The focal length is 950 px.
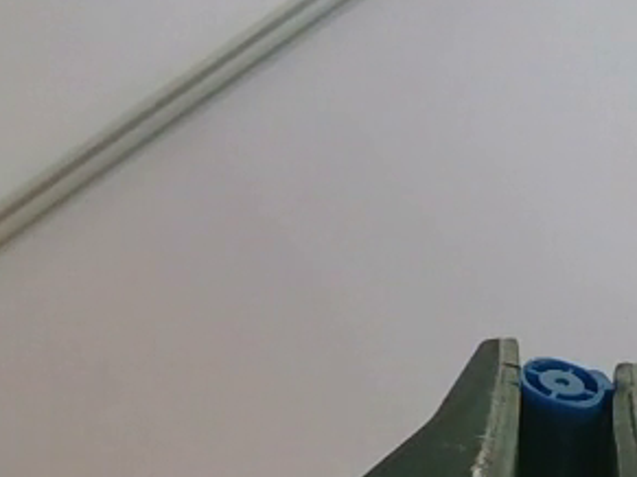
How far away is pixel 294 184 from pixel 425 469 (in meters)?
0.89

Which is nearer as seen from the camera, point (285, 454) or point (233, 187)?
point (285, 454)

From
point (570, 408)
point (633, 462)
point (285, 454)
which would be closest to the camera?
point (633, 462)

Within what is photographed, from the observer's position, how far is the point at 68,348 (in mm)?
1013

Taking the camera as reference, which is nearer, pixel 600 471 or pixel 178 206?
pixel 600 471

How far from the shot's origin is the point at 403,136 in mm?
959

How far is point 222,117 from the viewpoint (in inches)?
40.78

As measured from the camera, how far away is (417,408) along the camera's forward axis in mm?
892

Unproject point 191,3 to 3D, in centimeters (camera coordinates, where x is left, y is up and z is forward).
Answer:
(11.2, 22.4, 96.9)

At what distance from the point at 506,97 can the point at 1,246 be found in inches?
21.00

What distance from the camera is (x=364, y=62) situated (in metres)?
1.00

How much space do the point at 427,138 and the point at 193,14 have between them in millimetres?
254

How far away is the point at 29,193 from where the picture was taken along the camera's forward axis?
3.461ft

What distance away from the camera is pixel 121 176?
1.05 metres

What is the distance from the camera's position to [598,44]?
2.999 ft

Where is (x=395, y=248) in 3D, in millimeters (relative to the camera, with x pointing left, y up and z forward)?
(-77, -10, 926)

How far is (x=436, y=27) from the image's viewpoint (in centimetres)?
98.3

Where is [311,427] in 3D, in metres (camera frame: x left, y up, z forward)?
(0.002, -0.175, 0.902)

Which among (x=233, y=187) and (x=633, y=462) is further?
(x=233, y=187)

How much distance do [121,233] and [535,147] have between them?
425mm

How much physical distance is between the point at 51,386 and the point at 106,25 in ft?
1.15

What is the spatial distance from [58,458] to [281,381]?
22.5 cm

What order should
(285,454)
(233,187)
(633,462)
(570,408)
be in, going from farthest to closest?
(233,187)
(285,454)
(570,408)
(633,462)
